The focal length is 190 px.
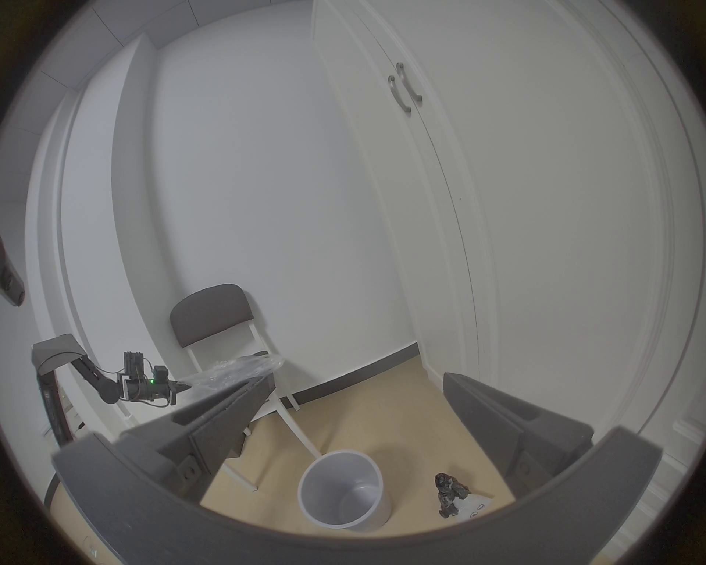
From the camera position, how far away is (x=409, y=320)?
1046mm

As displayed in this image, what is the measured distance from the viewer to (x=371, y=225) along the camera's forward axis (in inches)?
36.04

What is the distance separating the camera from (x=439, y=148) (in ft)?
0.975

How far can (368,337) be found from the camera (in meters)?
1.008

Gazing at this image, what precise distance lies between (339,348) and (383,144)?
3.007ft

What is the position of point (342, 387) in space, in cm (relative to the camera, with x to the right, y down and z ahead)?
(-6.4, 59.5, 102.0)

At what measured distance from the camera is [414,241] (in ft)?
1.788

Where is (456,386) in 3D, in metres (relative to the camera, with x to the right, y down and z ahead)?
(0.050, 0.050, 0.078)

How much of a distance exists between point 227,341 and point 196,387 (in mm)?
429

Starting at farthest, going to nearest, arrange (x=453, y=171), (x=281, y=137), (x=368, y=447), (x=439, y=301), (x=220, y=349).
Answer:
(x=220, y=349)
(x=281, y=137)
(x=368, y=447)
(x=439, y=301)
(x=453, y=171)

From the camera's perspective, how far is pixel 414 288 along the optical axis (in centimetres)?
67.1

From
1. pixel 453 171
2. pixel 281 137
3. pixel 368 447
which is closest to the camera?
pixel 453 171

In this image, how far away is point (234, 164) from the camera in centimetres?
72.7

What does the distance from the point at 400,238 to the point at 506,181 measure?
1.368ft

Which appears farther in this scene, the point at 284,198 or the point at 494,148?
the point at 284,198

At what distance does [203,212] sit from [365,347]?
3.559 feet

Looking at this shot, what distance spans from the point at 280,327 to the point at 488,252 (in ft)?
2.941

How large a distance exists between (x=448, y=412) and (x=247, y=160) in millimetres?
1446

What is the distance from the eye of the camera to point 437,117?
26.0 centimetres

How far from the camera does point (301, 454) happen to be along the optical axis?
2.150 feet

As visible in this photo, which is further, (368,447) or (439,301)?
(368,447)

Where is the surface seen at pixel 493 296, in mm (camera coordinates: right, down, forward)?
(273, 24, 319)

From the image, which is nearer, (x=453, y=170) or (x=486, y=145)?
(x=486, y=145)
